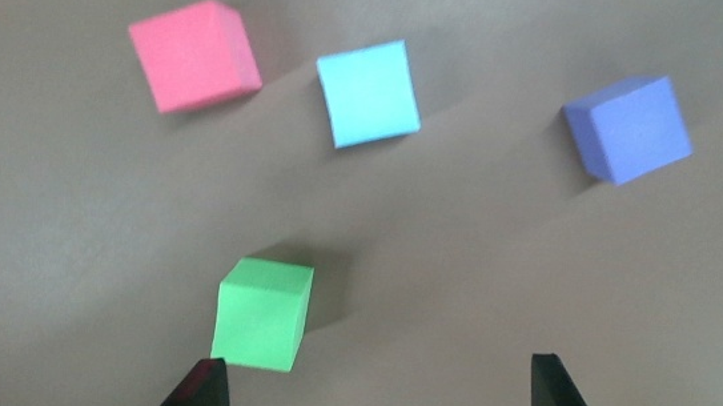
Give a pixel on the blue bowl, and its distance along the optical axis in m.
Can't see any blue bowl
Camera-to-red block range (m)? Just the number.
0.341
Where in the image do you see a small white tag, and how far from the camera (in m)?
No small white tag in this image
